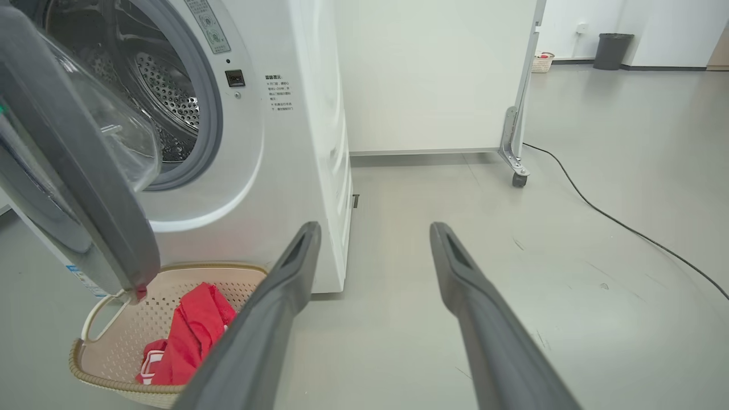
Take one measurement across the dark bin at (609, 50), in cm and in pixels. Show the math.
True span ~ 22.5 cm
Edge pixels: (597, 48), (625, 53)
Span in the image = sqrt((625 - 597)**2 + (53 - 48)**2) = 28 px
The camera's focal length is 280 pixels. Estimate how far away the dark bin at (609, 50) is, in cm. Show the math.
Depth = focal length * true span / span in the image = 280 * 22.5 / 28 = 225.0 cm
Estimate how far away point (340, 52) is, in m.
0.841
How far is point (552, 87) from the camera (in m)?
1.868
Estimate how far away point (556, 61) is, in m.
2.571
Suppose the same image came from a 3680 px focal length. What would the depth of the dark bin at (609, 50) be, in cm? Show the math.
Depth = focal length * true span / span in the image = 3680 * 22.5 / 28 = 2957.1 cm
